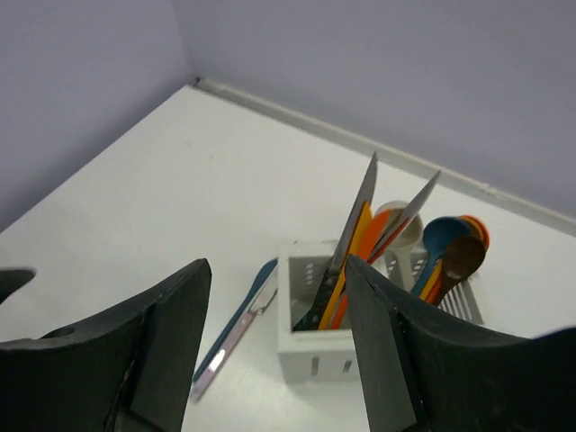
Camera distance of the surface at column 326, row 85 in cm? Format: JSON
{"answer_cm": 60.8}
Of the surface at column 106, row 314 and the surface at column 465, row 336, which has the smaller depth? Format: JSON
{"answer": "surface at column 465, row 336"}
Between the surface at column 239, row 337 and the surface at column 93, row 329, what's closest to the camera? Format: JSON
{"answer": "surface at column 93, row 329"}
distance camera the surface at column 148, row 270
I need it in cm. Format: JSON
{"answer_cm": 48.5}
In this picture, how far from the camera is the surface at column 502, row 247 in cm? Format: JSON
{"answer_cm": 48.7}
Next, the distance between the surface at column 326, row 85 and the surface at column 93, row 329. I need it in cm. Format: JSON
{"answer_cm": 59.8}
